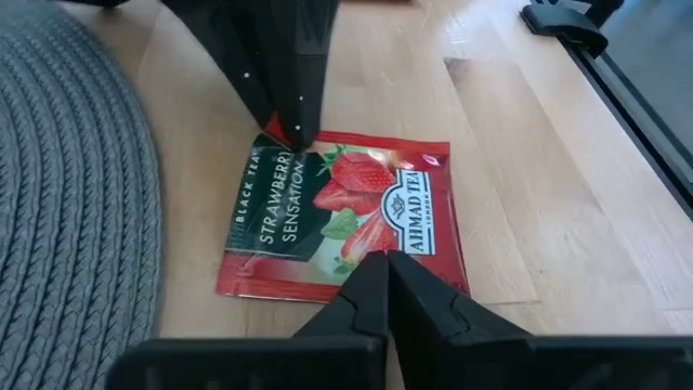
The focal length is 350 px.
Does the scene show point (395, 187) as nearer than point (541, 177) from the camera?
Yes

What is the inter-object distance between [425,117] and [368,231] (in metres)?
0.07

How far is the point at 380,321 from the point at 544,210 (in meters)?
0.12

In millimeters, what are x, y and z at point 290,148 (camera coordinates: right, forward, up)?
(-24, 142, 20)

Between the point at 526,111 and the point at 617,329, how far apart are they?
11.3cm

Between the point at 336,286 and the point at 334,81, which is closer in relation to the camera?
the point at 336,286

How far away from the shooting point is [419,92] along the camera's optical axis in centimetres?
18.2

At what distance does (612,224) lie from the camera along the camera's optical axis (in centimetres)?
15.4

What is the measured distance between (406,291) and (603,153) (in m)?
0.16

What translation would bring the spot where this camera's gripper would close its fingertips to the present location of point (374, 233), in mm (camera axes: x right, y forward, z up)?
(-1, 18, 6)

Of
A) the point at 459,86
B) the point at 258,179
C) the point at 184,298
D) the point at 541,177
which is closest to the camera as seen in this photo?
the point at 184,298

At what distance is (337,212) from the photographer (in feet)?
0.43

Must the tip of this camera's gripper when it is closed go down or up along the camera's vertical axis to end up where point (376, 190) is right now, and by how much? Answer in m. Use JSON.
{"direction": "up", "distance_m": 0.022}

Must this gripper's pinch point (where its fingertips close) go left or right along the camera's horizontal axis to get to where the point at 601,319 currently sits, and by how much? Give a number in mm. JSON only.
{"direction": "right", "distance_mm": 83}

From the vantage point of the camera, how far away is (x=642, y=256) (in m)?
0.15

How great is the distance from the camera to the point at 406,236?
129mm

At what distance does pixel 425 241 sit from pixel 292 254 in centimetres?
4.8

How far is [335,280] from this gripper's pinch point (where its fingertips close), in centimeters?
1.8

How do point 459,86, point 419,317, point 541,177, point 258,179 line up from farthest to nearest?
point 459,86 > point 541,177 > point 258,179 > point 419,317

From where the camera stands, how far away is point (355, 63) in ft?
0.61

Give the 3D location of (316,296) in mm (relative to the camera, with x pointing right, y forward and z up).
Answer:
(-11, 113, -31)

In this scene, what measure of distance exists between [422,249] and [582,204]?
3.39 inches

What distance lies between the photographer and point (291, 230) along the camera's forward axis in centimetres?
12.4

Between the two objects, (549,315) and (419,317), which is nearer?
(419,317)

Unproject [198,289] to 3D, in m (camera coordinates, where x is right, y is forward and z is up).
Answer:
(-0.049, 0.112, -0.029)

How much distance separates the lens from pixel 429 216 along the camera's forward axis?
0.445ft

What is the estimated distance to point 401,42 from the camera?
204 mm
